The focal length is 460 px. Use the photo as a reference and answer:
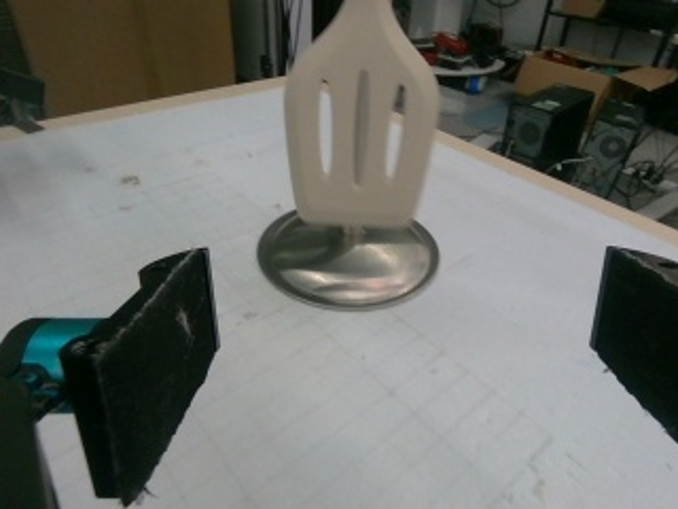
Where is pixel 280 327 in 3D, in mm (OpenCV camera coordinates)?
(-38, 49, 308)

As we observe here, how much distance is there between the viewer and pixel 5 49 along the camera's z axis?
2293mm

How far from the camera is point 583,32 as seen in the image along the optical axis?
2.958m

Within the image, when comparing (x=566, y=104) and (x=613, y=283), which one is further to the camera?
(x=566, y=104)

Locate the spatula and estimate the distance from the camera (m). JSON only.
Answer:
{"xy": [363, 117], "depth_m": 0.290}

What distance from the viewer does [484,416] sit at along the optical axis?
256mm

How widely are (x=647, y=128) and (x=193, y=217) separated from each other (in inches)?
106.03

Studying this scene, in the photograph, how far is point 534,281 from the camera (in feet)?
1.164

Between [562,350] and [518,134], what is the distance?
5.098ft

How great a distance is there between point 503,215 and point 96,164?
1.380ft

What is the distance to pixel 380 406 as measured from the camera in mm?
260

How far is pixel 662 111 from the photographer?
7.600 feet

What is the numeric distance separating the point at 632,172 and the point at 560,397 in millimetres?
2013

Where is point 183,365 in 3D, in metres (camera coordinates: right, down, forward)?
(-0.028, 0.020, 0.084)

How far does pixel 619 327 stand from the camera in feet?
0.290

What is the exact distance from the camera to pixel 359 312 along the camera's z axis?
1.053 feet

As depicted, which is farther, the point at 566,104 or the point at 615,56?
the point at 615,56

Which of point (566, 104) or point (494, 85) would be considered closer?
point (566, 104)
